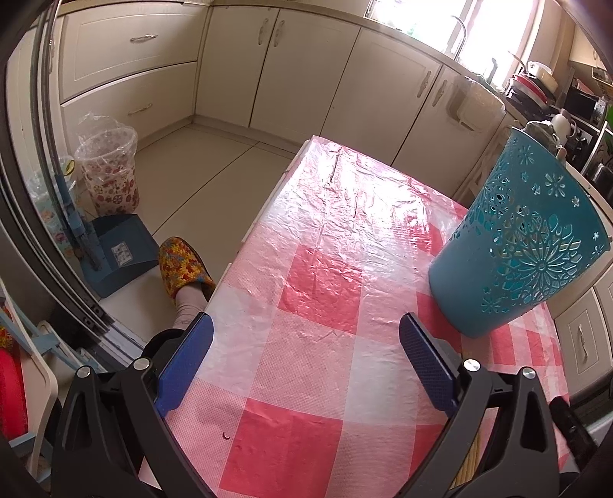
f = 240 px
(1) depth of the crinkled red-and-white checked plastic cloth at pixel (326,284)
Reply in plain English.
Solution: Somewhere near 16.2 cm.
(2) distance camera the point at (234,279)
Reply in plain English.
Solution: Depth: 13.8 cm.
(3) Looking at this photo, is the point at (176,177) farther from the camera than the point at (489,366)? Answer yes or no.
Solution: Yes
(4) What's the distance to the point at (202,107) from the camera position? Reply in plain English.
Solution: It's about 105.0 cm away.
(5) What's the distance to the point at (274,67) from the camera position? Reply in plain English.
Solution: About 83.5 cm.
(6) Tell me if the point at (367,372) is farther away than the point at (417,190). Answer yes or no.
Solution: No
